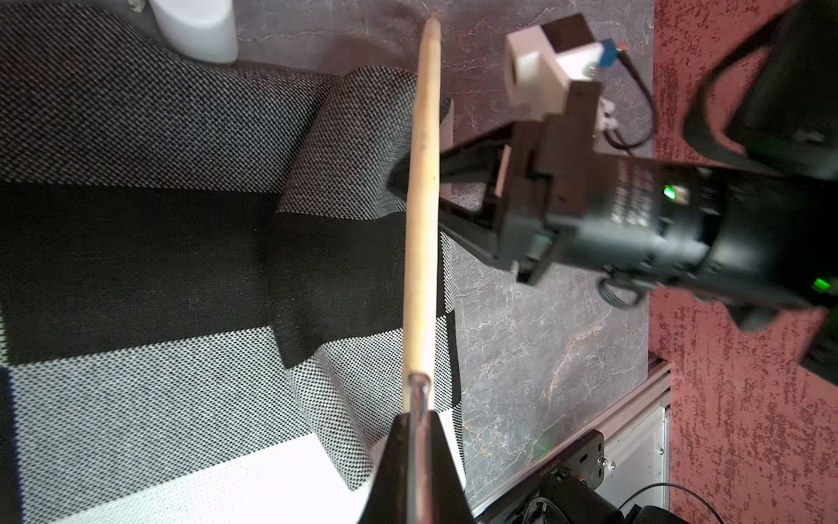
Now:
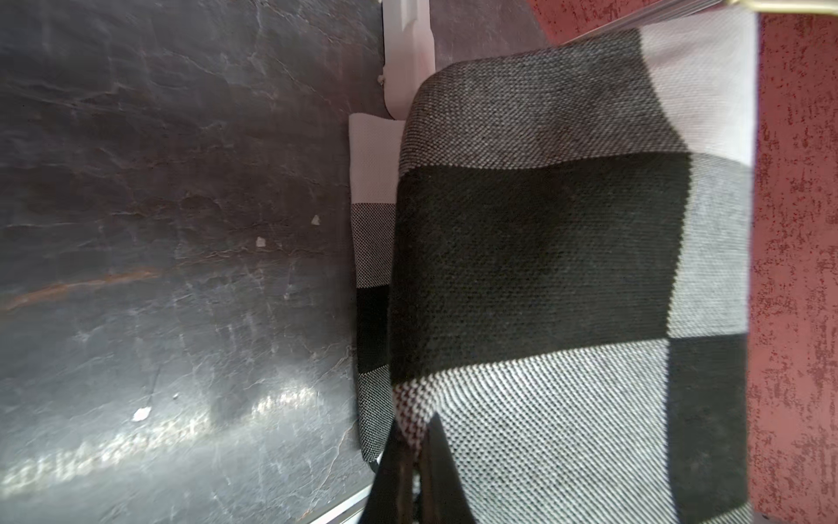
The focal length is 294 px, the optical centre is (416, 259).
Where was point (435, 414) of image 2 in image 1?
moved
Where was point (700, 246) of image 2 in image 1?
out of view
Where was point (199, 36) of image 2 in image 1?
out of view
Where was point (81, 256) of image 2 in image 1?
out of view
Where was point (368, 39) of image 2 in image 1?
out of view
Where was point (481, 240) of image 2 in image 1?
moved
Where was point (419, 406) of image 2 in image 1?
moved
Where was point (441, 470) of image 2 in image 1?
on the gripper
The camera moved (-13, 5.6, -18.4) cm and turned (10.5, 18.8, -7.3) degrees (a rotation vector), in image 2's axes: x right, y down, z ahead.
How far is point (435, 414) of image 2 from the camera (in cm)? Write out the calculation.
In image 1: it moved, so can't triangulate
Depth by eye ~ 8.6 cm
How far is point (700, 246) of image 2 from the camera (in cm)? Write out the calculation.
In image 1: out of view, so can't triangulate
Depth by eye ~ 12.4 cm
